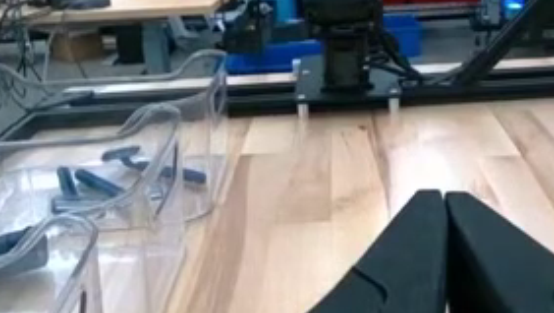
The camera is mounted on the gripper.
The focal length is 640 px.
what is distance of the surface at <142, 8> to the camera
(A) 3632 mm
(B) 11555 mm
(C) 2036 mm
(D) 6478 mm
C

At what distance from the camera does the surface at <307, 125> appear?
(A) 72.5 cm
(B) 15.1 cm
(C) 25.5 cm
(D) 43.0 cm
A

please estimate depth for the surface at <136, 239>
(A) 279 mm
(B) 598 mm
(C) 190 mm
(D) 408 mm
D

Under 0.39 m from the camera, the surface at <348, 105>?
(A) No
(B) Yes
A

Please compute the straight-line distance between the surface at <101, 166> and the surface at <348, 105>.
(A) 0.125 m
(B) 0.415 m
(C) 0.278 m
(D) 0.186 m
C

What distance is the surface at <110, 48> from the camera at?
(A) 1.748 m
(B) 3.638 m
B

